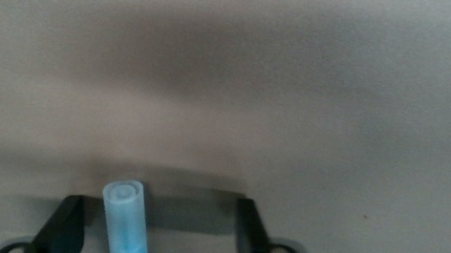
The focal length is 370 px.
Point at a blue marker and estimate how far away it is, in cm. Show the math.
Location: (122, 195)
Edge pixels: (110, 247), (146, 244)
Size in pixels = √((146 − 110)² + (247 − 244)²) = 36 px
Physical size ≈ 1.5 cm
Distance = focal length × physical size / size in pixels = 370 × 1.5 / 36 = 15.4 cm
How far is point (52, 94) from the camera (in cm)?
13.5
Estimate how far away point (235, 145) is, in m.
0.144
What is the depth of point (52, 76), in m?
0.133
